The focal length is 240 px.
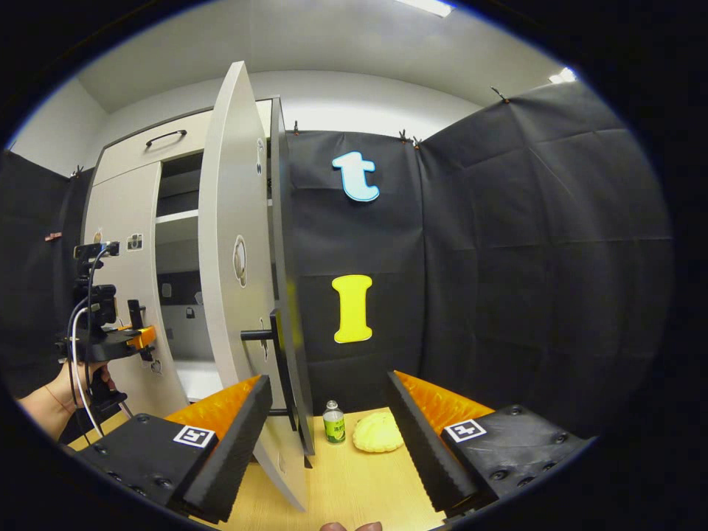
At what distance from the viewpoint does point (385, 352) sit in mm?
865

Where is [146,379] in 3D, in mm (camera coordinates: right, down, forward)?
(-386, 250, 265)

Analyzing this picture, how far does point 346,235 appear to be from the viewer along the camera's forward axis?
33.39 inches

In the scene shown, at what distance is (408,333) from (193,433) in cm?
92.4

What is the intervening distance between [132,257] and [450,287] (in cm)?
94.8

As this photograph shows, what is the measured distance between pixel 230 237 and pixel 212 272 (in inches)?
1.72

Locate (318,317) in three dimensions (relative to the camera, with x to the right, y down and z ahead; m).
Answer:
(-0.120, 0.206, 0.798)

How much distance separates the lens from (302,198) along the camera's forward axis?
2.654ft

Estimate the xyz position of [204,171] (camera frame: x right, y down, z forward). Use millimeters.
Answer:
(-105, -79, 133)

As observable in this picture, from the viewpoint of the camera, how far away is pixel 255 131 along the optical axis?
0.854ft

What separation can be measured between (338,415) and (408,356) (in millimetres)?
456

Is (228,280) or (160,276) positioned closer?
(228,280)

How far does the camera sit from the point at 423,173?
0.975m

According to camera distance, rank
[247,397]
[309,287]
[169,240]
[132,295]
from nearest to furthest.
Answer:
[247,397], [132,295], [169,240], [309,287]

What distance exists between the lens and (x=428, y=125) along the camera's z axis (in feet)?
3.594

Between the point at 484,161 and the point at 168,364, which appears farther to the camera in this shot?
the point at 484,161

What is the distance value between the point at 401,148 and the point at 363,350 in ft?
3.358

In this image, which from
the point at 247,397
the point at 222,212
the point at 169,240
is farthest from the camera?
the point at 169,240

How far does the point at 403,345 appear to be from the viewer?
891mm

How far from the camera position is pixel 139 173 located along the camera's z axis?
286 millimetres

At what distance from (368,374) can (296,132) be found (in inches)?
46.79

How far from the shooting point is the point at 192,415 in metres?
0.069

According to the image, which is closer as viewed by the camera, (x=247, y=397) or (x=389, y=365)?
(x=247, y=397)
